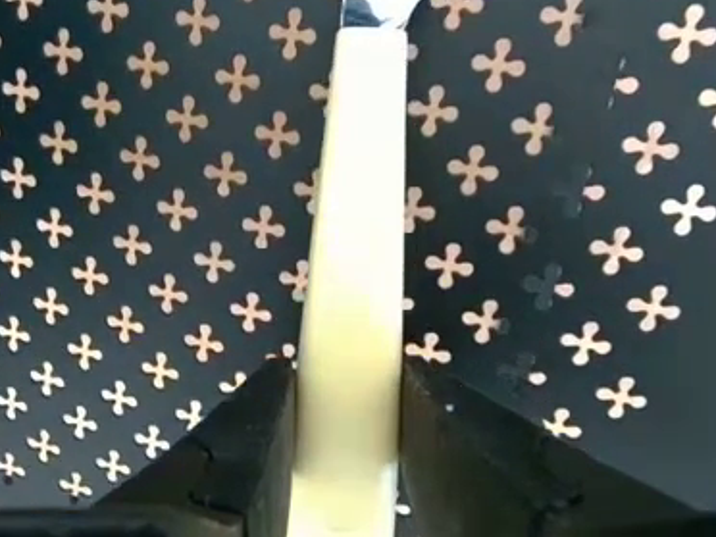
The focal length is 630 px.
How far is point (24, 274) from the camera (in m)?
0.124
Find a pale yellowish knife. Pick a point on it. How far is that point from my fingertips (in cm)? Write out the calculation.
Where the fingertips would meet: pixel (340, 384), depth ≈ 10.9 cm
Pale yellowish knife: pixel (355, 176), depth ≈ 9.4 cm
Ahead = object depth − fingertip depth = 9.4 − 10.9 = -1.5 cm
Right of the fingertips ≈ 0.1 cm
Down from the fingertips ≈ -3.4 cm
Straight-line distance = √(ahead² + right² + down²) = √((-1.5)² + 0.1² + (-3.4)²) = 3.7 cm
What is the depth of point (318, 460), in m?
0.102
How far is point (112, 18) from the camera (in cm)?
10.6
